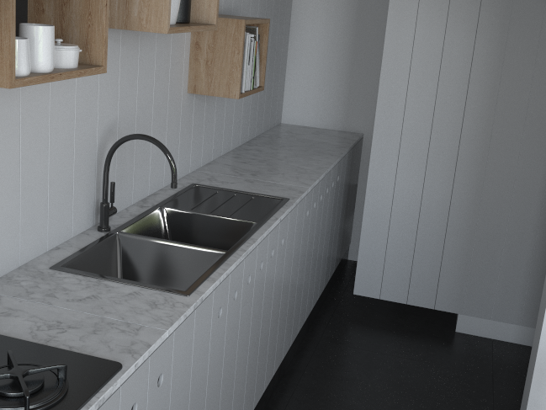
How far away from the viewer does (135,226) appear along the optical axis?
2.73 m

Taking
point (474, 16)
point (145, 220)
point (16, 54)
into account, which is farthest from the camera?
point (474, 16)

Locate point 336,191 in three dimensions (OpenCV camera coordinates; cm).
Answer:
(35, -8, 419)

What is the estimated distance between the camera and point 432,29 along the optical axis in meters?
3.83

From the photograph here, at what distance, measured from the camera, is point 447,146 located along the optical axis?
396 centimetres

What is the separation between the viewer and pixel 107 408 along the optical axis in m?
1.62

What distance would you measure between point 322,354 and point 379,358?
29 cm

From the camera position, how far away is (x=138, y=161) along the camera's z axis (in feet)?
9.60

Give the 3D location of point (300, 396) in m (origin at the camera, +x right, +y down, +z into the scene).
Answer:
(0.13, 0.86, 3.38)

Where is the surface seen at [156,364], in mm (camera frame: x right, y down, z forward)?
(-290, 398, 1869)

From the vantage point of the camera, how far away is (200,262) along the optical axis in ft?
8.24

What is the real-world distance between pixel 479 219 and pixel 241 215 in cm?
164

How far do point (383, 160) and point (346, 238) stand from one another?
95cm

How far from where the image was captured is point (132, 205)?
9.63 ft

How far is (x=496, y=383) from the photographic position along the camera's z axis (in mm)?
3670

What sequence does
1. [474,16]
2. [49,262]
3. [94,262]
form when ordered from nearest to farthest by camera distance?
[49,262] < [94,262] < [474,16]

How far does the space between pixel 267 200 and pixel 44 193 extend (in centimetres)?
111

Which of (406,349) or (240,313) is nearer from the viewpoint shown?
(240,313)

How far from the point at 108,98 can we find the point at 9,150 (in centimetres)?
59

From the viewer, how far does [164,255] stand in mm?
2543

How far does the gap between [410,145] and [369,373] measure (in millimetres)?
1221

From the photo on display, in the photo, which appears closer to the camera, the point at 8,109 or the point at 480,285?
the point at 8,109

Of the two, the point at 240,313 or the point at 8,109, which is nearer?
the point at 8,109
